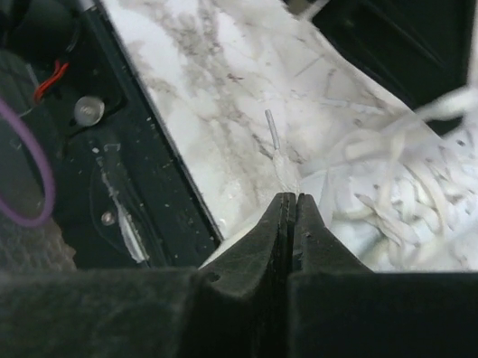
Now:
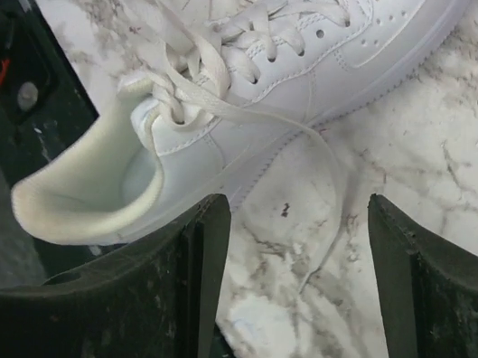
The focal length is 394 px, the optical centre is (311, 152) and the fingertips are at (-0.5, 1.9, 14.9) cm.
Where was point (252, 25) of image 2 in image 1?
[448, 172]
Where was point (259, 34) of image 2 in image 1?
[465, 191]
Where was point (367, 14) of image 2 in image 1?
out of view
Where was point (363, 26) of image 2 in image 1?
out of view
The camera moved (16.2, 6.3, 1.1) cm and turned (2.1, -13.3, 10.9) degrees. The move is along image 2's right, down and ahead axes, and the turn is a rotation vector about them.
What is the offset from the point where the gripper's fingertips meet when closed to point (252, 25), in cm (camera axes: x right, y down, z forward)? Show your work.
In image 1: (448, 172)
Lens distortion: small
Without the rotation = (448, 172) rotated by (-2.1, 13.3, -10.9) degrees = (565, 151)
Disparity in x = 565 − 252 = 313 px
Pixels from centre = 565 − 311 = 254 px
Depth = (focal length × move right − pixels from centre × move ahead) ÷ disparity = (394 × 16.2 − 254 × 1.1) ÷ 313 = (6382.8 − 279.4) ÷ 313 = 6103.4 ÷ 313 = 19.5 cm
Right of the camera = (x − centre x) × depth ÷ focal length = (252 − 311) × 19.5 ÷ 394 = -2.9 cm
Down from the camera = (y − centre y) × depth ÷ focal length = (25 − 152) × 19.5 ÷ 394 = -6.3 cm
Offset = (right, down, depth) − fingertips = (-2.9, -6.3, 19.5) − (-0.5, 1.9, 14.9) = (-2.4, -8.2, 4.6) cm
Is that point where the fingertips would close? no
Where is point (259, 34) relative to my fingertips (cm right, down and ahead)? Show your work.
In image 1: (465, 191)
Lens distortion: small
Without the rotation = (465, 191) rotated by (-2.1, 13.3, -10.9) degrees = (591, 168)
Disparity in x = 591 − 259 = 332 px
Pixels from centre = 591 − 311 = 280 px
Depth = (focal length × move right − pixels from centre × move ahead) ÷ disparity = (394 × 16.2 − 280 × 1.1) ÷ 332 = (6382.8 − 308) ÷ 332 = 6074.8 ÷ 332 = 18.3 cm
Right of the camera = (x − centre x) × depth ÷ focal length = (259 − 311) × 18.3 ÷ 394 = -2.4 cm
Down from the camera = (y − centre y) × depth ÷ focal length = (34 − 152) × 18.3 ÷ 394 = -5.5 cm
Offset = (right, down, depth) − fingertips = (-2.4, -5.5, 18.3) − (-0.5, 1.9, 14.9) = (-1.9, -7.4, 3.4) cm
Is that point where the fingertips would close? no
